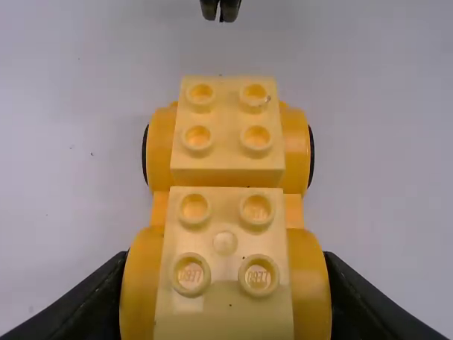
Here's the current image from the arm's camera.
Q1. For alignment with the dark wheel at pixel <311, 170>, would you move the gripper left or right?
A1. right

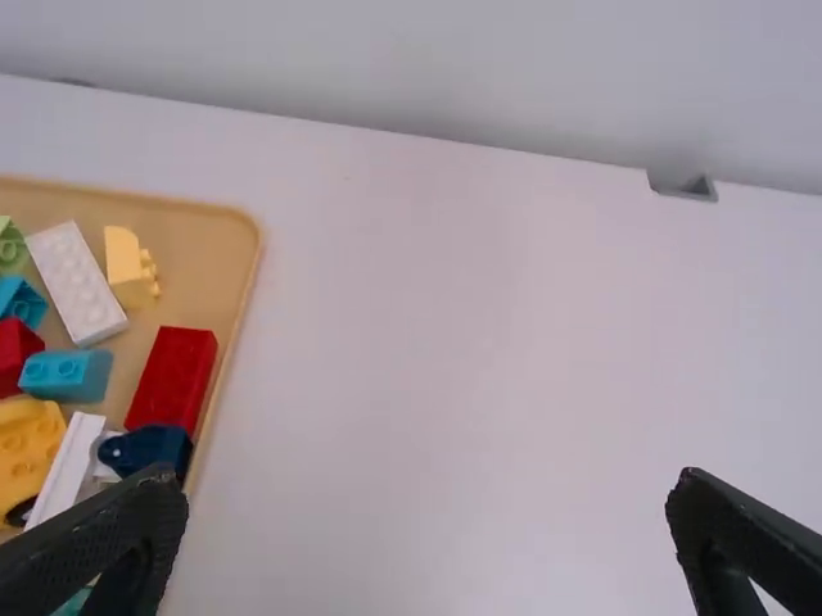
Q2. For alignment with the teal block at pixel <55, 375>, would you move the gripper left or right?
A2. left

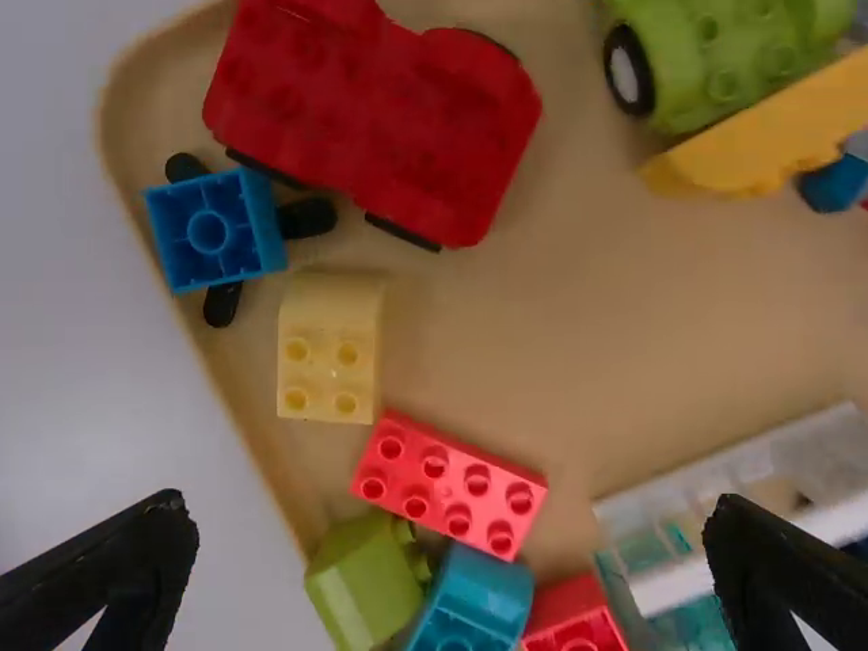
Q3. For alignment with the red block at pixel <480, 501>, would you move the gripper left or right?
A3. right

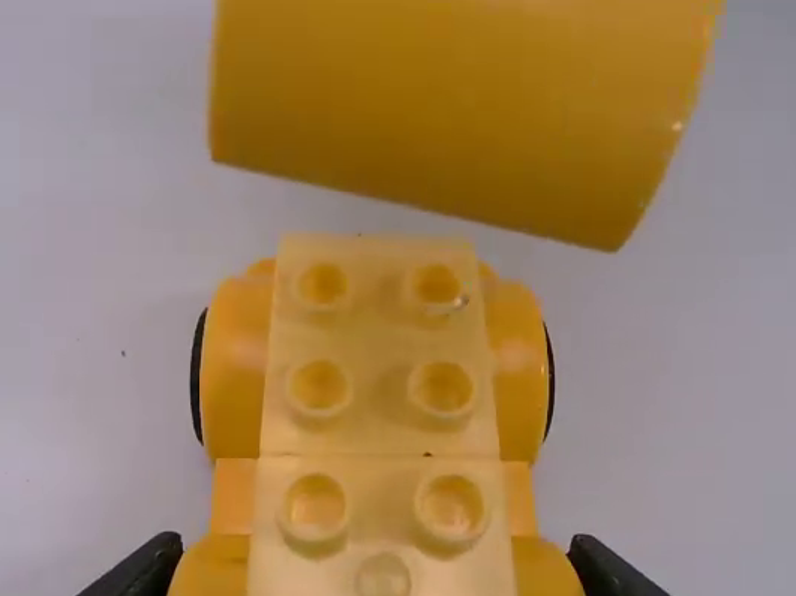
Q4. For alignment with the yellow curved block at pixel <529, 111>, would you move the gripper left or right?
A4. right

